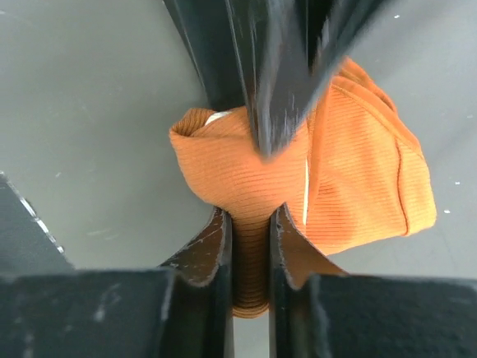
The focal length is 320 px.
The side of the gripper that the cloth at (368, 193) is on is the right.
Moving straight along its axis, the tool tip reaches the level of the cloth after 0.5 inches.
